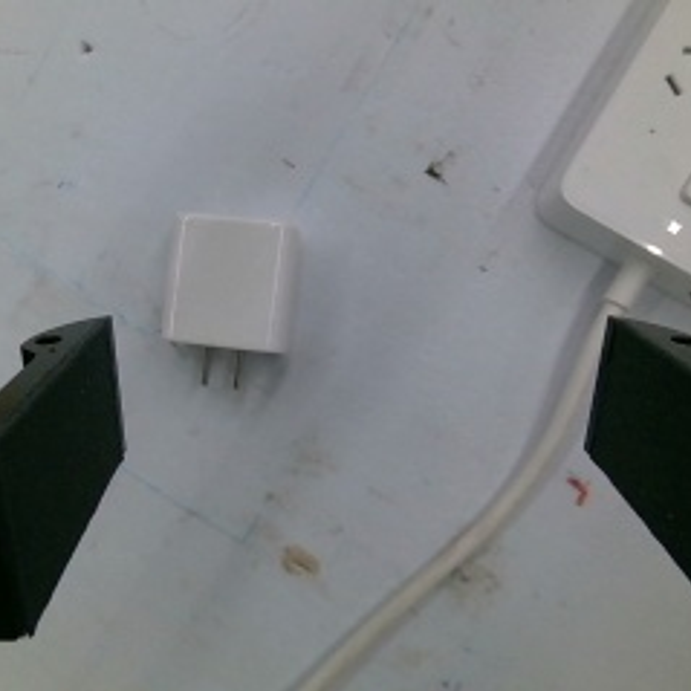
1. What's the white cube-shaped plug adapter at [235, 252]'s width?
a) 0.047 m
b) 0.125 m
c) 0.077 m
d) 0.204 m
a
